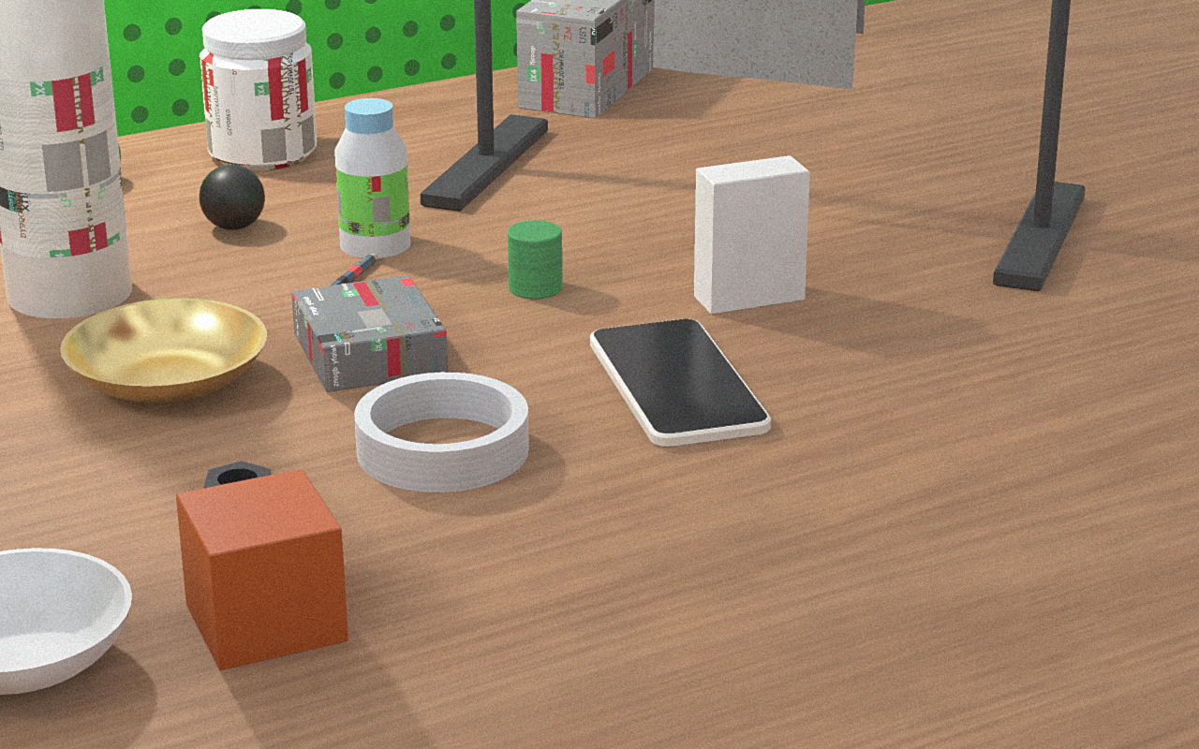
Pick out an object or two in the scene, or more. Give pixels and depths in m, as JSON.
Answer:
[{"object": "ball", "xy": [231, 197], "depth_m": 1.511}, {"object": "jar", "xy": [258, 89], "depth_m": 1.600}]

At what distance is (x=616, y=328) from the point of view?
138.2cm

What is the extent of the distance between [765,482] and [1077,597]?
183 millimetres

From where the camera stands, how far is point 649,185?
1606 millimetres

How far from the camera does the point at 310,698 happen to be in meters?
1.05

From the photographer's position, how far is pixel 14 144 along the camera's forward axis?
1368 millimetres

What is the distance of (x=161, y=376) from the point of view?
1.33 metres

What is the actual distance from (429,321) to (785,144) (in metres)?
0.43

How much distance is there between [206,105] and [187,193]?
71 millimetres

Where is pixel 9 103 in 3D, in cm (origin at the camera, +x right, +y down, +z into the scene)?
(-34.1, -15.7, 135.7)

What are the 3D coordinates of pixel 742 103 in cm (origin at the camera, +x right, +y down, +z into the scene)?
(10.7, -20.3, 175.4)

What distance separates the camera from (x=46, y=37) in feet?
4.39

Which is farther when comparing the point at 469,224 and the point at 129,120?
the point at 129,120

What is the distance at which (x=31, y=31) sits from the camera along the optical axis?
133.5 centimetres

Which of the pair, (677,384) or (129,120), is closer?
(677,384)

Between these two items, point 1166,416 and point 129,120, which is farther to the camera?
point 129,120

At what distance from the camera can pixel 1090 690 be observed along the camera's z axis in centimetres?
105.7

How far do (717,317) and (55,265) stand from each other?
0.40 m
